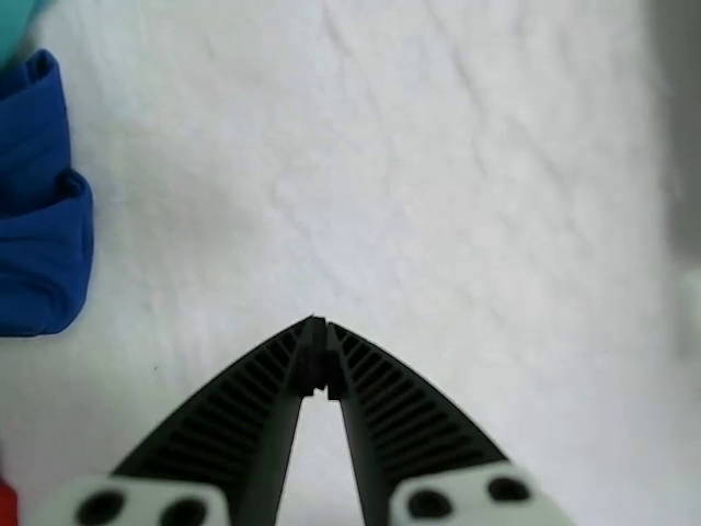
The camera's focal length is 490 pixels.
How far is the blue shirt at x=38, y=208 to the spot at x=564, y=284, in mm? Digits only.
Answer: 167
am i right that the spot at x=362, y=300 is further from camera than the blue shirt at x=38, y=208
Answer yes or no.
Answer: yes
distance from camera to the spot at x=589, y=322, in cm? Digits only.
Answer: 17.2
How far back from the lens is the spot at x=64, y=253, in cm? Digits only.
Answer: 15.1
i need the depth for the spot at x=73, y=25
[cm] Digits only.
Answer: 15.1
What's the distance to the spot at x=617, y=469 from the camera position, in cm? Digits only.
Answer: 18.8
